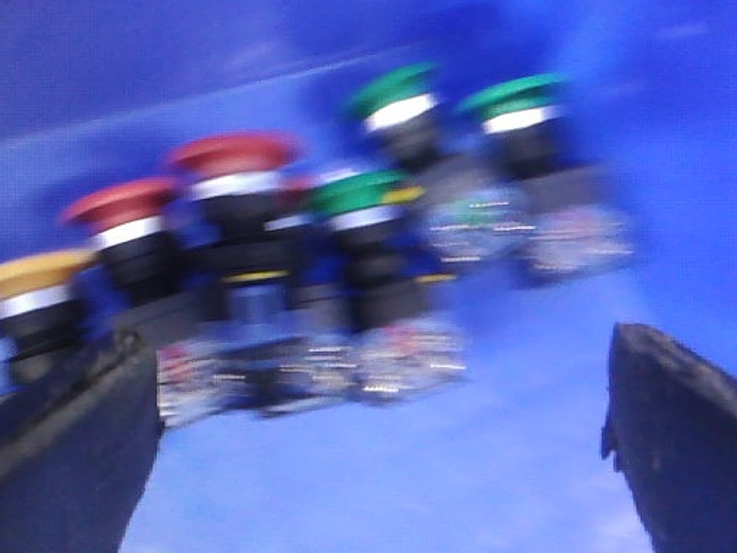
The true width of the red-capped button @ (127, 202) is 0.4 in.
